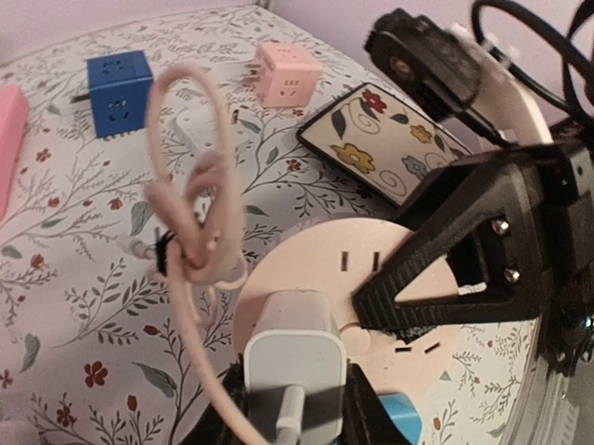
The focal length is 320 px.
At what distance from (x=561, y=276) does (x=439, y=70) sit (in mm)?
99

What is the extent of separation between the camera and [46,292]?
0.550 ft

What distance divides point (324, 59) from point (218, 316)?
0.436m

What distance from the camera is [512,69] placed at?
9.8 centimetres

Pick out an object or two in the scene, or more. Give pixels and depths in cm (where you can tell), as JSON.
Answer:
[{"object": "looped pink cable", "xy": [196, 184]}, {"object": "white plug", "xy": [295, 362], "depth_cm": 7.7}]

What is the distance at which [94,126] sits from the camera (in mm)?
238

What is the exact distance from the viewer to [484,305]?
0.350 ft

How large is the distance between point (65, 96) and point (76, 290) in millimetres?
233

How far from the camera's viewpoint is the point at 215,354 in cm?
18.5

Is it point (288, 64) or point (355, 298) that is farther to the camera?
point (288, 64)

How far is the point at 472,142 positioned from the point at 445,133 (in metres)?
0.088

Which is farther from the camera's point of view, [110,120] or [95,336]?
[110,120]

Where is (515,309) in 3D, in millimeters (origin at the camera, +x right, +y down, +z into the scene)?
(89, 36, 102)

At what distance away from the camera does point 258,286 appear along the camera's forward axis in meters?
0.121

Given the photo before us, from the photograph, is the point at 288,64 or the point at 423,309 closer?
the point at 423,309

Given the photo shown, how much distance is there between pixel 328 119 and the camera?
0.337 meters

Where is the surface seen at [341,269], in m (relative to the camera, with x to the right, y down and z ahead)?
(0.018, 0.020, 0.120)

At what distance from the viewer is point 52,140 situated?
235 mm
